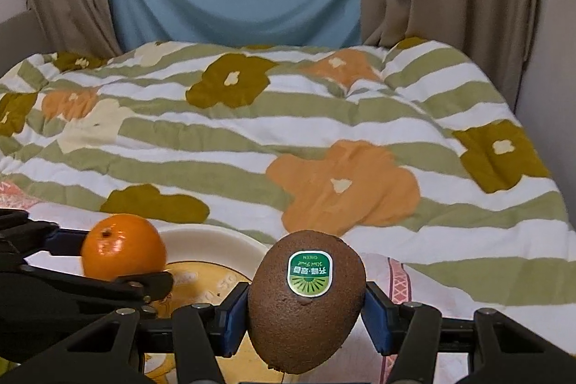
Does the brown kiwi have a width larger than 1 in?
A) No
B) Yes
B) Yes
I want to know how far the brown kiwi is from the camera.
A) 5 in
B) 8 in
A) 5 in
